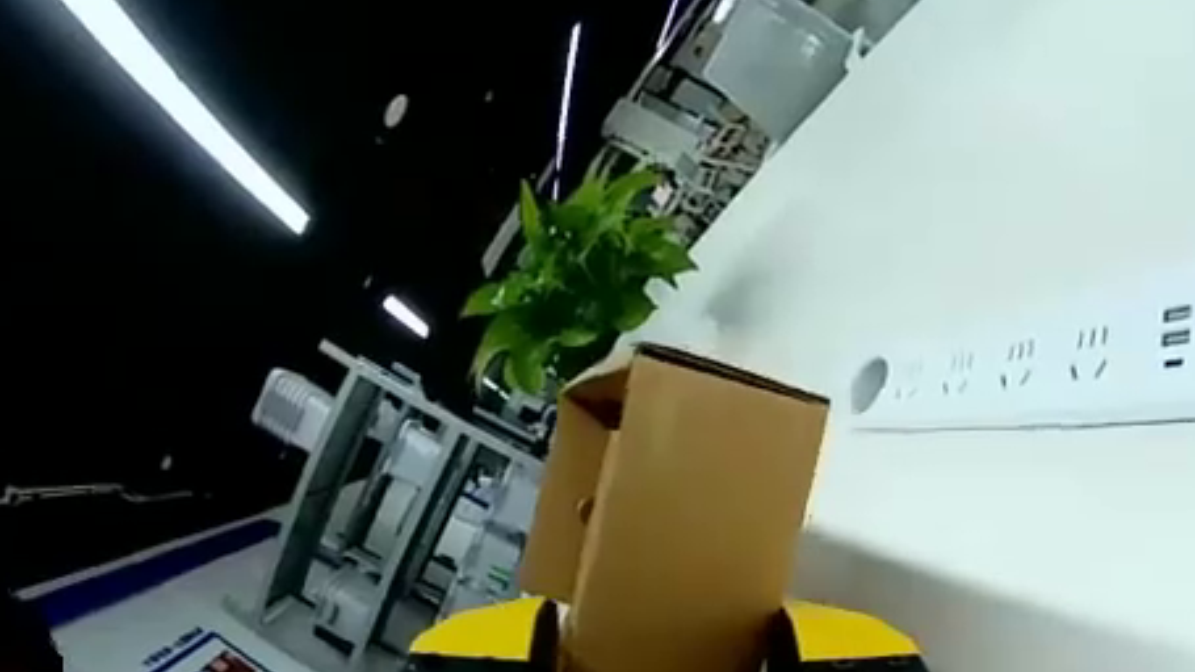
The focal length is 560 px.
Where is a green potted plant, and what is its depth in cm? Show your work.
Position in the image: (586, 282)
Edges: (467, 314), (675, 235)
Size in the image = √((675 − 467)² + (314 − 235)²) = 222 px
Real size ≈ 28.7 cm
Distance from the camera = focal length × real size / size in the image = 560 × 28.7 / 222 = 72.4 cm
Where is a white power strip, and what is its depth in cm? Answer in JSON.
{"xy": [1072, 360], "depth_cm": 17.8}
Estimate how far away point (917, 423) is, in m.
0.272
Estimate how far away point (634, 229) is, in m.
0.665
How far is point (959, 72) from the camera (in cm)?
38.3
